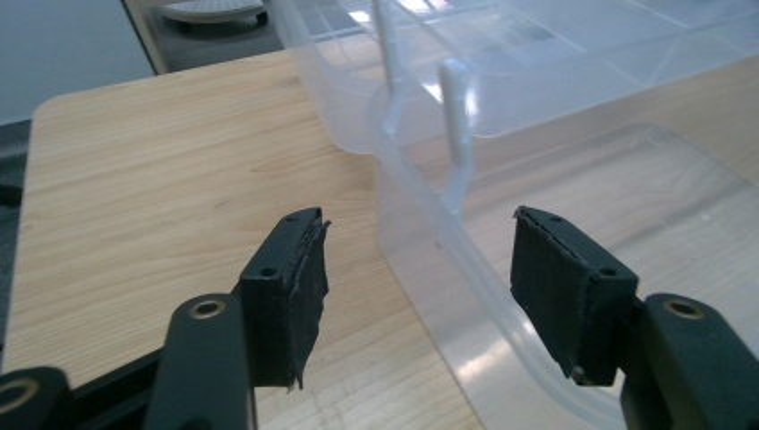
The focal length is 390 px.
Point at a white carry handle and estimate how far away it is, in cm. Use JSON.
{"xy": [453, 72], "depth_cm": 14.1}
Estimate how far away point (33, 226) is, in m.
0.269
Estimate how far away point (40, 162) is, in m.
0.310
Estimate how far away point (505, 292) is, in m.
0.128
